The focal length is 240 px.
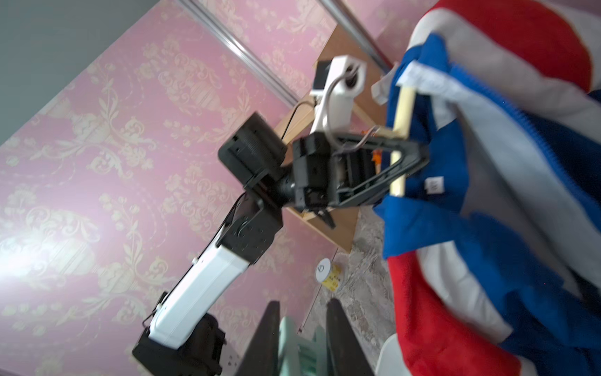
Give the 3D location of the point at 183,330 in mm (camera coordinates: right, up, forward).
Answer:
(-166, -188, 341)

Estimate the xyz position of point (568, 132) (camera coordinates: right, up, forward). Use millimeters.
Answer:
(218, 43, 190)

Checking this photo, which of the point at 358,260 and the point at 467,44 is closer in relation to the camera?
the point at 467,44

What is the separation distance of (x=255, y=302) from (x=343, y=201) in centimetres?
72.3

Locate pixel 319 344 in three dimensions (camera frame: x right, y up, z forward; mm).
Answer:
(6, -49, 81)

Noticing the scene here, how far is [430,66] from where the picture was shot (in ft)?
0.563

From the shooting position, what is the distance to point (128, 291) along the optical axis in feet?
2.164

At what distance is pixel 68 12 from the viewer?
24.36 inches

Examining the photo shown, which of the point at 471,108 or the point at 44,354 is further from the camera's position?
the point at 44,354

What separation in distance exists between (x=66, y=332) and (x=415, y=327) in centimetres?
82.0

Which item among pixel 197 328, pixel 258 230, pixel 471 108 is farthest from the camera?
pixel 197 328

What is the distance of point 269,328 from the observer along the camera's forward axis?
0.078m

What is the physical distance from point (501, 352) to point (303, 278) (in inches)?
29.96

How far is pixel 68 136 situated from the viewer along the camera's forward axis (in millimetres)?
620

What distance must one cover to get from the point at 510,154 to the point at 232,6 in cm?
80.7

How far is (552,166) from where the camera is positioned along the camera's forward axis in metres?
0.169

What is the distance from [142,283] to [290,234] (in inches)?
18.53

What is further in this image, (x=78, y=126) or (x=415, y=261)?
(x=78, y=126)

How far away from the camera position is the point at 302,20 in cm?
62.8

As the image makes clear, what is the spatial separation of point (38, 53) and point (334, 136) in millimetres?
838

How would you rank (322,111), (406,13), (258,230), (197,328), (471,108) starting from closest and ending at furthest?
(471,108) < (322,111) < (258,230) < (197,328) < (406,13)

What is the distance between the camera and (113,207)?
0.655m

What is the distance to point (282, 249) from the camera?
0.872 m
